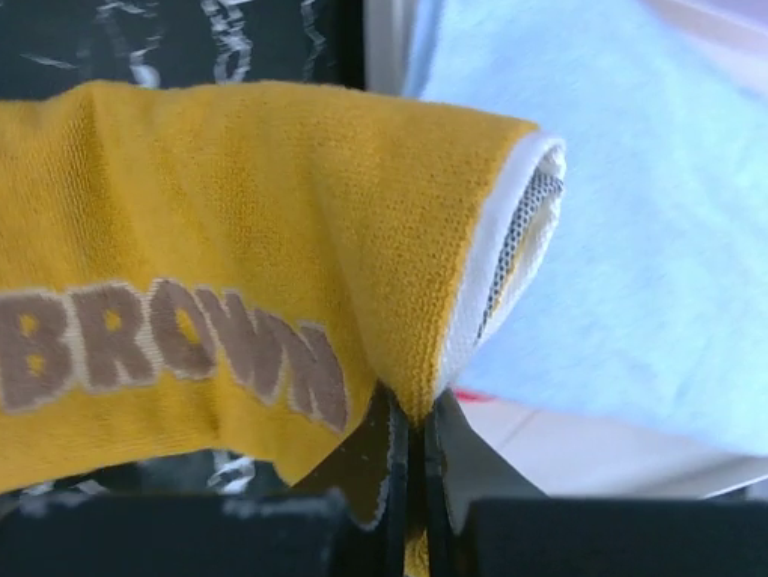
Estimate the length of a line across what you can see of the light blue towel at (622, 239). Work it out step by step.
Physical size ≈ 17.9 cm
Edge pixels: (584, 413), (669, 28)
Size in pixels = sqrt((669 - 584)^2 + (413 - 28)^2) = 394 px
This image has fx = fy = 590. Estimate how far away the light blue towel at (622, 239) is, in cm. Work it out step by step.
Depth = focal length * physical size / size in pixels = 590 * 17.9 / 394 = 26.8 cm
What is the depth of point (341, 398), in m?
0.143
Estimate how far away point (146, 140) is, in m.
0.161
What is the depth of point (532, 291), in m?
0.230
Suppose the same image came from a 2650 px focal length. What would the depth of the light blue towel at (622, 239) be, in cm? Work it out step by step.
Depth = focal length * physical size / size in pixels = 2650 * 17.9 / 394 = 120.4 cm
